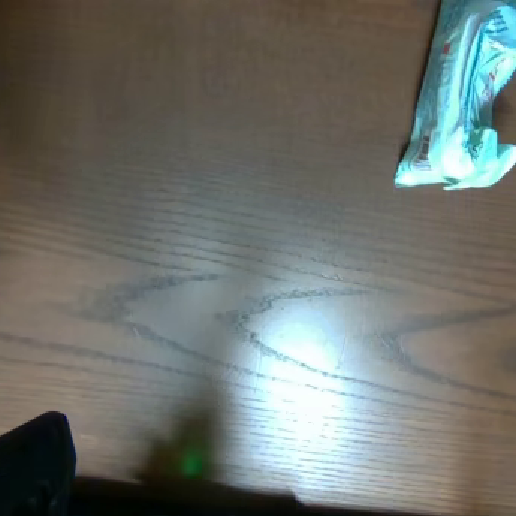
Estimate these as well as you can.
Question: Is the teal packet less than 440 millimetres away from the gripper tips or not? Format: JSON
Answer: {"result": true}

